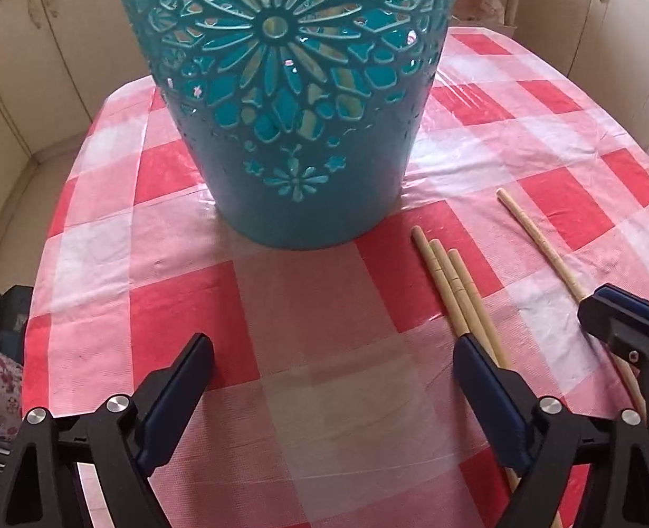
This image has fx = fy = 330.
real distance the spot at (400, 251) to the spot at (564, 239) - 9.8 cm
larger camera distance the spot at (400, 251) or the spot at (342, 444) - the spot at (400, 251)
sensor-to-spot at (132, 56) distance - 73.1 cm
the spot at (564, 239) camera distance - 14.3 cm
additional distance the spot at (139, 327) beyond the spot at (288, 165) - 2.6 cm
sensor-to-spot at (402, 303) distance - 13.1 cm
